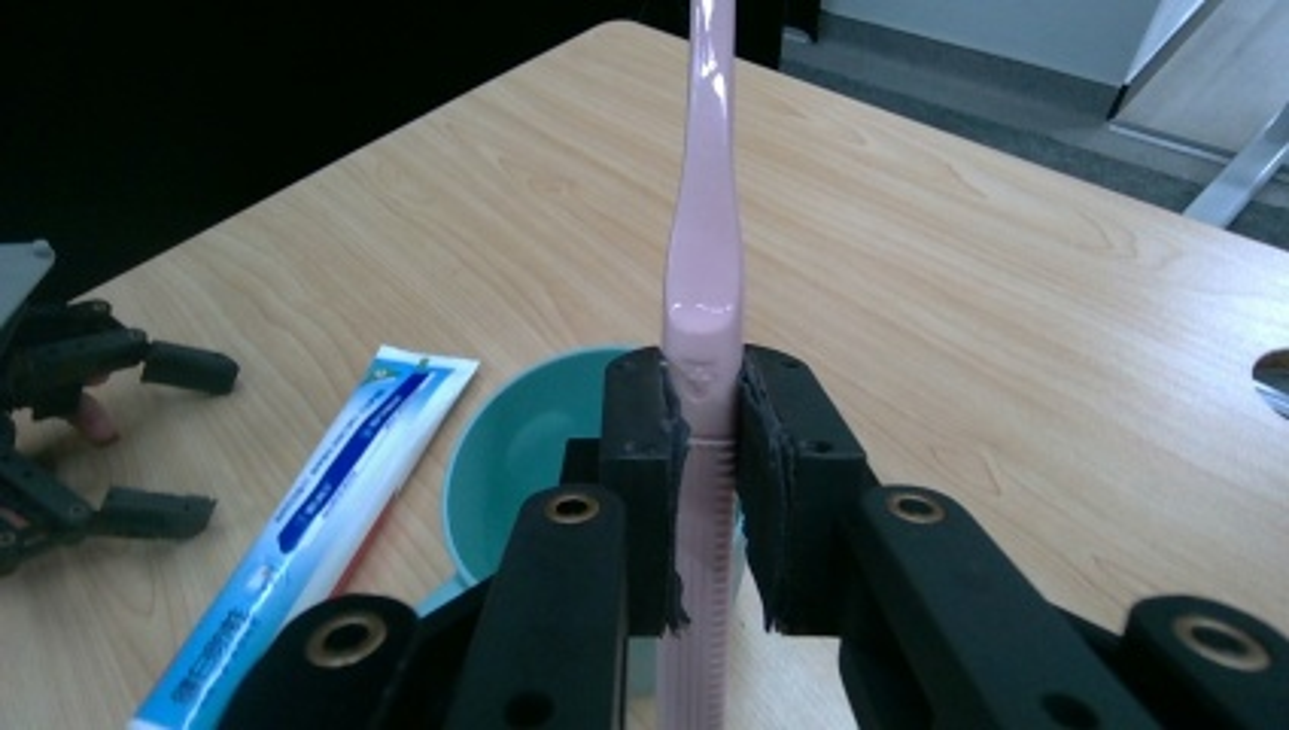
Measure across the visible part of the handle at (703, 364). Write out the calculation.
True size ≈ 1.1 cm
Edge pixels: (664, 364), (740, 365)
Size in the image = √((740 - 664)² + (365 - 364)²) = 76 px
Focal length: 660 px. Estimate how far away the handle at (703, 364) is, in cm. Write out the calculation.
Distance = focal length × true size / size in the image = 660 × 1.1 / 76 = 9.6 cm
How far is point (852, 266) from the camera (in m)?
0.359
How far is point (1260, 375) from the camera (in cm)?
29.5
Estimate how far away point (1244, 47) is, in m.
1.462
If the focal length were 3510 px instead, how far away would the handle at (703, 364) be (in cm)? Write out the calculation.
Distance = focal length × true size / size in the image = 3510 × 1.1 / 76 = 50.8 cm
